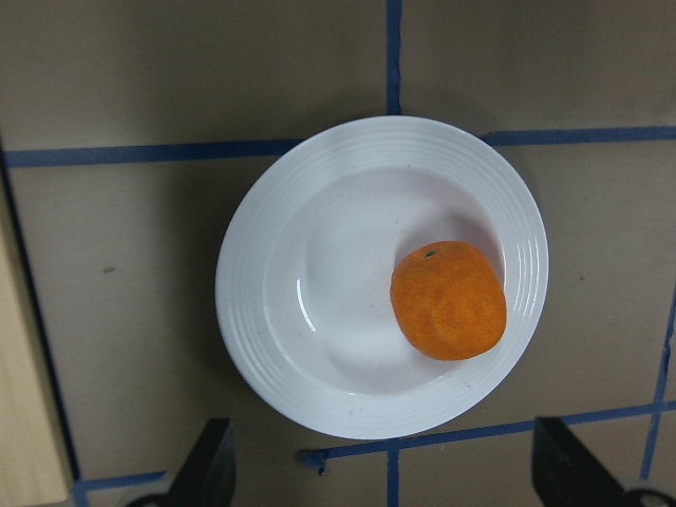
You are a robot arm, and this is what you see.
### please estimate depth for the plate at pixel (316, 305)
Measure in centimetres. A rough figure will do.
36 cm.

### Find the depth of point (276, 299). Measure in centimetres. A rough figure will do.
33 cm.

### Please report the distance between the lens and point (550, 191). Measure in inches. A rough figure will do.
15 in.

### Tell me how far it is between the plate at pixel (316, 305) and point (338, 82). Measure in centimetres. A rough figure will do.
16 cm.

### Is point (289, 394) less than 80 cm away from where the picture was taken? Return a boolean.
True

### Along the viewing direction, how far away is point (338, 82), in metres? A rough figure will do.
0.33 m.

